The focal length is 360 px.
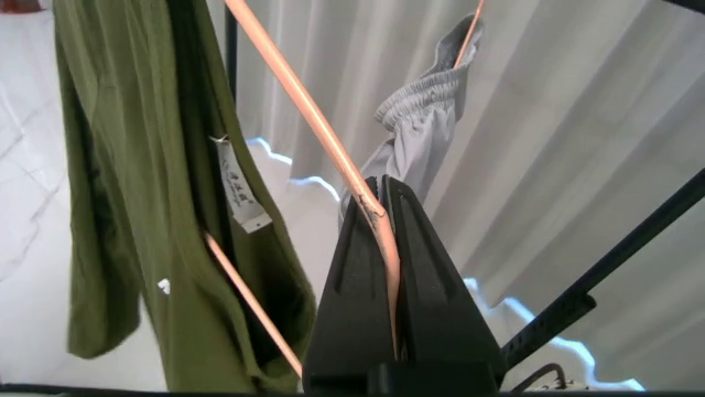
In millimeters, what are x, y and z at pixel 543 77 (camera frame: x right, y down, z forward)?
(507, -317, 921)

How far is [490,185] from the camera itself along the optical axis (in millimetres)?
1157

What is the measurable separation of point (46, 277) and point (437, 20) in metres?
1.440

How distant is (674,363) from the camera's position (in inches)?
43.69

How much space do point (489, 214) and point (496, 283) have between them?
1.013 feet

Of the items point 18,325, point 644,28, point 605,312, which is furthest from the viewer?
point 605,312

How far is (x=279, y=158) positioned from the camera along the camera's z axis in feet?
5.868

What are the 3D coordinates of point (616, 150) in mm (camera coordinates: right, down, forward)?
(692, -127, 912)

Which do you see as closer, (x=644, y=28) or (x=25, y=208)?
(x=644, y=28)

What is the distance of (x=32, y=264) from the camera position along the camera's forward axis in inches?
44.68

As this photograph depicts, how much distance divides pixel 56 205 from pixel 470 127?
4.927 ft

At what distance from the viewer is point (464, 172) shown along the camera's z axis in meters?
1.218

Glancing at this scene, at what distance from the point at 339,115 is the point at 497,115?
0.608 meters

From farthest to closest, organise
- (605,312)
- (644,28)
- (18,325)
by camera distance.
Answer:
1. (605,312)
2. (18,325)
3. (644,28)

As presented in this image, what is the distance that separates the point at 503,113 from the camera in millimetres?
1022

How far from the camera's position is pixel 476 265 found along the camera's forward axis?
1.338 m

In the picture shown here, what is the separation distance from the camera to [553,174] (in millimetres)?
1021

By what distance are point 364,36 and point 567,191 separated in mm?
794

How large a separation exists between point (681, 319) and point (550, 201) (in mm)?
507

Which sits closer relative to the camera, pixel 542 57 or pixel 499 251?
pixel 542 57

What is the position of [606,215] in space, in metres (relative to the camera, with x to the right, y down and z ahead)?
(0.740, 0.047, 1.013)

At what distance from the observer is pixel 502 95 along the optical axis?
1.002 metres

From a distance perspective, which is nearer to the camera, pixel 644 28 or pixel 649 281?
pixel 644 28
